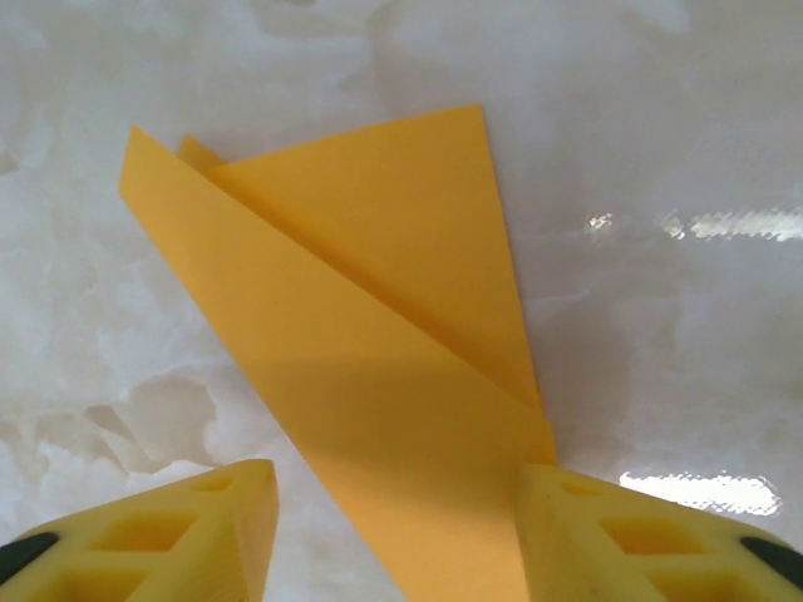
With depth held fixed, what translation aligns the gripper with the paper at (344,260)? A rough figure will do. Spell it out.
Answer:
Left by one centimetre, up by four centimetres
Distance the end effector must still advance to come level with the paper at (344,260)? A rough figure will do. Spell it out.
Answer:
Three centimetres
